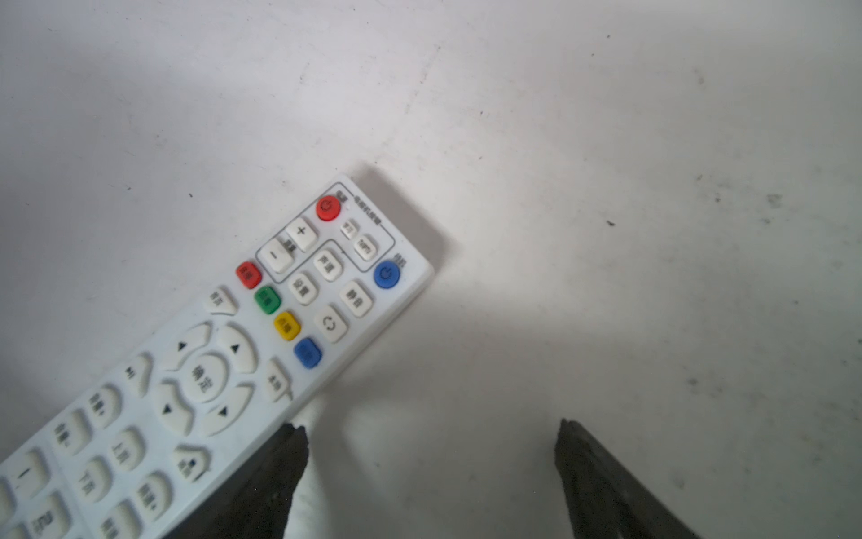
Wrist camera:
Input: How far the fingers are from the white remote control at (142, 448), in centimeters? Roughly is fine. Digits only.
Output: 8
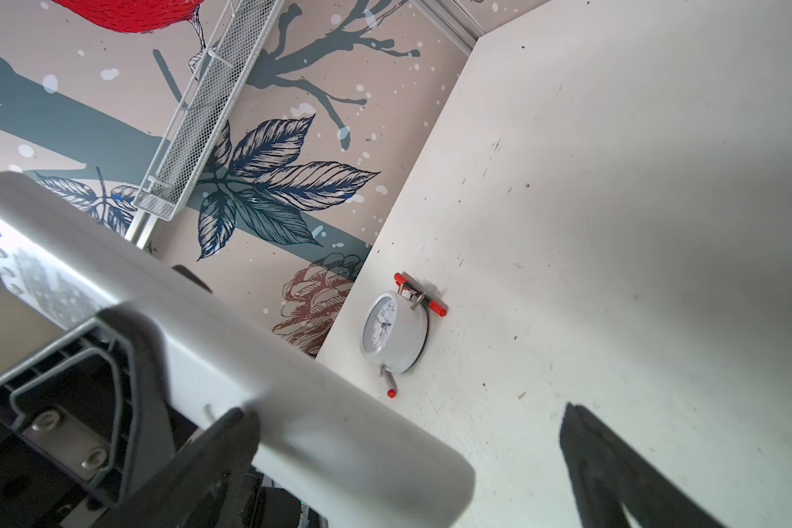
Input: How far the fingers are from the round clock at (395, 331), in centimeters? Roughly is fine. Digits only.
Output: 27
